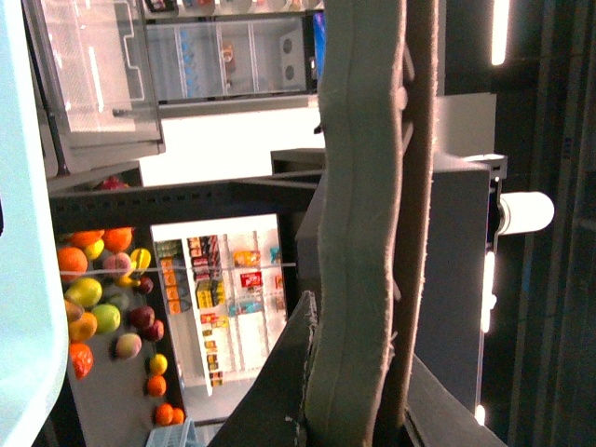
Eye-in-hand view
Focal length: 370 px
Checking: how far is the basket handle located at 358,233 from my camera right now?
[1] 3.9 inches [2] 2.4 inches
2
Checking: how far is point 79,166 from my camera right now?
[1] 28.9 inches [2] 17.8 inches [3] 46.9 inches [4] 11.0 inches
1
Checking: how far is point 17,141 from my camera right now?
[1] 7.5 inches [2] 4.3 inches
1
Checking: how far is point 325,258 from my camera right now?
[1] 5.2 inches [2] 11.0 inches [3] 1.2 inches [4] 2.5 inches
4
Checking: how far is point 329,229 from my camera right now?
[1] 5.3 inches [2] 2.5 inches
2
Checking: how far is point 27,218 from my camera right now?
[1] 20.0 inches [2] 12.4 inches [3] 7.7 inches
3
